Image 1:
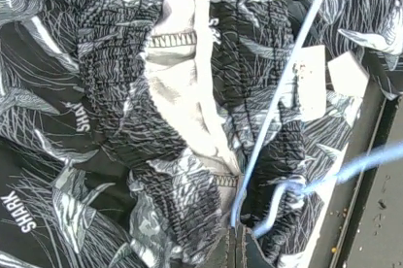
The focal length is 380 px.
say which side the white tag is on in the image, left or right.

right

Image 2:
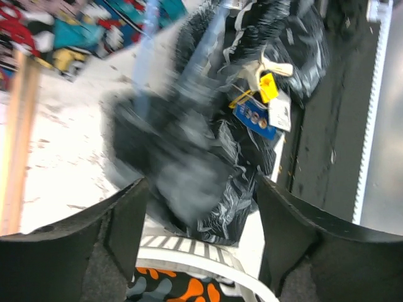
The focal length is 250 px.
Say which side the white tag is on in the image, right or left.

right

